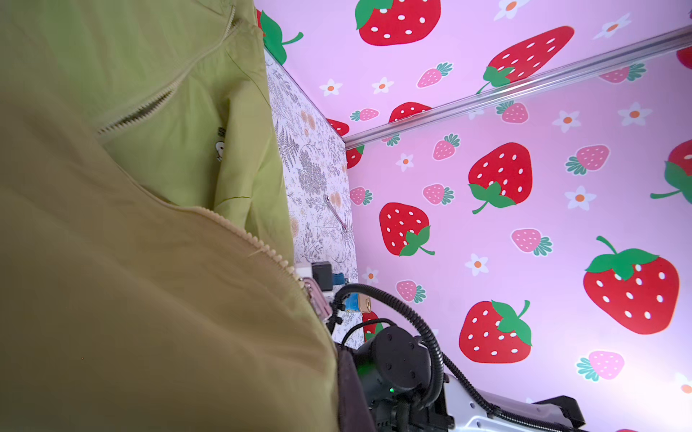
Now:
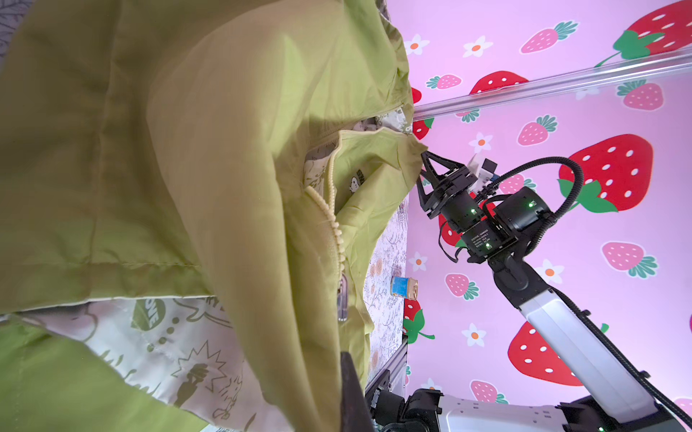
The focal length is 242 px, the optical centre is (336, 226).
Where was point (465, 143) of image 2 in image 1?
[393, 163]
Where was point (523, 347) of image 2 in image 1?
[470, 336]
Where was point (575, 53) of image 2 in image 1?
[458, 85]
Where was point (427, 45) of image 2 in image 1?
[341, 87]
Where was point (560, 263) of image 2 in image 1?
[484, 255]
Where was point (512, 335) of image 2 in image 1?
[460, 327]
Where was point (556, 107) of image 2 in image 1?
[456, 126]
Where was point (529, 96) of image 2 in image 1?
[435, 120]
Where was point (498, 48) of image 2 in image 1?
[400, 85]
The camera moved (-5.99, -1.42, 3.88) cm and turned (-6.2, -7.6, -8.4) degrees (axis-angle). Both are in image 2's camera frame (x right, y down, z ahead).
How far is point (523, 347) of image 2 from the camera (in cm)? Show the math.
Same point in image 1: (470, 336)
Lens distortion: small, but non-square pixels can throw off triangulation
Estimated depth ≈ 66.4 cm
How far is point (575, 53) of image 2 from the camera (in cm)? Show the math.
Same point in image 1: (458, 85)
Lens distortion: small, but non-square pixels can throw off triangulation
Estimated depth ≈ 57.8 cm
